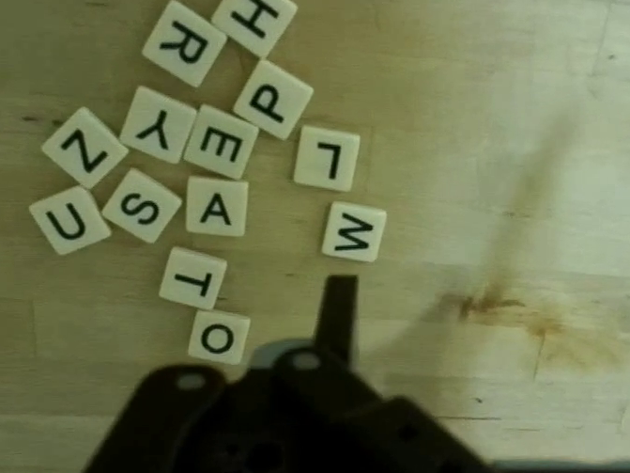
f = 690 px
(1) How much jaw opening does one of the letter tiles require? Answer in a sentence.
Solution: The width across one of the letter tiles works out to 1.9 centimetres.
